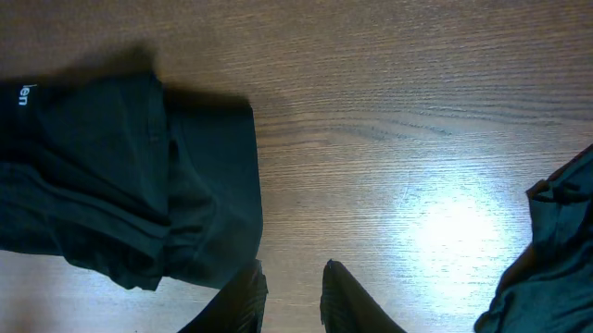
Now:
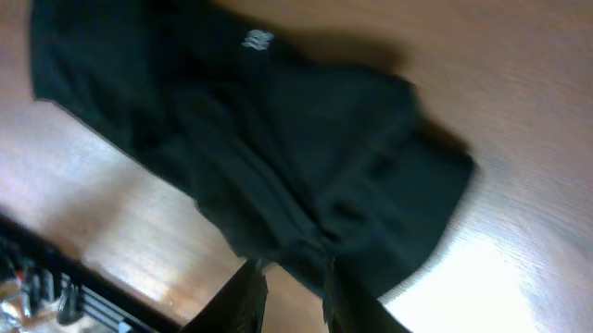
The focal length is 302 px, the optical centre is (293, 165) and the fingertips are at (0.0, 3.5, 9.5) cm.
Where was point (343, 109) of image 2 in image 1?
[113, 120]
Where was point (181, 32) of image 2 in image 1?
out of view
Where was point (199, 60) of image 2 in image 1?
out of view
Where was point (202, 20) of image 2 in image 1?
out of view
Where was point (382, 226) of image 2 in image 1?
[219, 200]
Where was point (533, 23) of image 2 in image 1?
out of view
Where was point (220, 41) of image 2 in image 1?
[0, 111]
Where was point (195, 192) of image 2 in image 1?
[61, 251]
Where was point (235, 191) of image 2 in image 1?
[92, 232]
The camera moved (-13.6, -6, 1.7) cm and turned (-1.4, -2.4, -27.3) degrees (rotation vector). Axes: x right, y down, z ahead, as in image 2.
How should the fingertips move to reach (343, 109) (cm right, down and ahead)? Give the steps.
Match in image 1: (113, 120)
Lens distortion: small
Without the rotation = (113, 120) rotated by (1.4, 2.4, 27.3) degrees = (169, 40)
Disparity in x = 169 - 343 = -174 px
Pixels from centre = 169 - 293 = -124 px
Depth = (focal length * move right - pixels from centre * move ahead) / disparity = (302 * (-13.6) - (-124) * 1.7) / (-174) = (-4107.2 - (-210.8)) / (-174) = -3896.4 / (-174) = 22.4 cm
Right of the camera = (x - centre x) * depth / focal length = (343 - 293) * 22.4 / 302 = 3.7 cm
Down from the camera = (y - centre y) * depth / focal length = (109 - 165) * 22.4 / 302 = -4.2 cm
Offset = (right, down, depth) - fingertips = (3.7, -4.2, 22.4) - (0.0, 3.5, 9.5) = (3.7, -7.7, 12.9) cm
Between the fingers? no
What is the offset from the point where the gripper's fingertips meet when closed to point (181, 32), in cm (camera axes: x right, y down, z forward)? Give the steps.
Match in image 1: out of view, so can't triangulate
Depth: about 26.3 cm
Right of the camera: about -9.9 cm
Down from the camera: about -11.7 cm
Offset = (right, down, depth) - fingertips = (-9.9, -11.7, 26.3) - (0.0, 3.5, 9.5) = (-9.9, -15.2, 16.8) cm
Between the fingers? no
